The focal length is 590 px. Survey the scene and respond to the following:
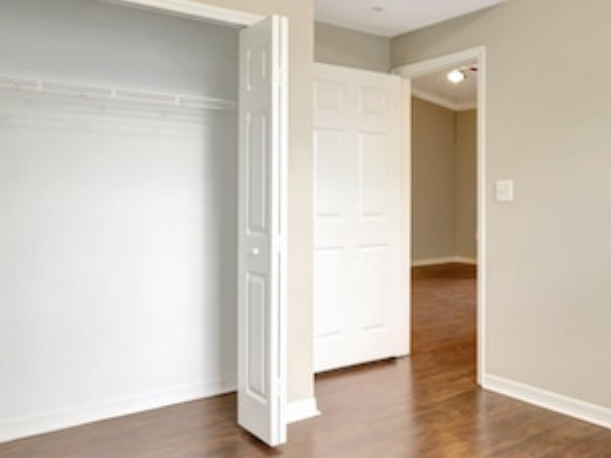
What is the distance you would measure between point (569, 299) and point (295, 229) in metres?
1.64

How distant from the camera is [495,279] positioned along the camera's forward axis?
375 cm

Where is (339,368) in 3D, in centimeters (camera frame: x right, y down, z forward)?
(28, 102, 446)

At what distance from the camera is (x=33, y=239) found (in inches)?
141

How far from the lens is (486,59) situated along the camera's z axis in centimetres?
373

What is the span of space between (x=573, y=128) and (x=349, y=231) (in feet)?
6.07

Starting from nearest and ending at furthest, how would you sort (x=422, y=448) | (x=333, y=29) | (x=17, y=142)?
(x=422, y=448), (x=17, y=142), (x=333, y=29)

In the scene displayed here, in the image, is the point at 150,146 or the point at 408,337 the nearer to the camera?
the point at 150,146

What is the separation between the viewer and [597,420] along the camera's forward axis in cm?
309

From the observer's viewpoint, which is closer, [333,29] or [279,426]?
[279,426]

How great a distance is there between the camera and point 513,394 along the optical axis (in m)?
3.62

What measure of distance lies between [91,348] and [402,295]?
7.08 ft

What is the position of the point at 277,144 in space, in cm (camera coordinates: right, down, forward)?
(-12, -42, 301)

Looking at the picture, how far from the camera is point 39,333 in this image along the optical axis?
3601mm

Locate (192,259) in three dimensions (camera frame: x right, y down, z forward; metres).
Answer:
(-0.67, 0.19, 4.01)

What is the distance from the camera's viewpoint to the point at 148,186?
152 inches

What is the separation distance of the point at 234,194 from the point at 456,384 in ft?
6.41

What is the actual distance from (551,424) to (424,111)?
8.13 meters

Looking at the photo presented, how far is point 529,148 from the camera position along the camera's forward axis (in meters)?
3.46

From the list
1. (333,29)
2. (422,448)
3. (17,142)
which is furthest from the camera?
(333,29)

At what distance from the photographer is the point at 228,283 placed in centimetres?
411

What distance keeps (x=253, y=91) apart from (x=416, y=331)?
312 cm

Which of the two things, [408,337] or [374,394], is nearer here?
[374,394]
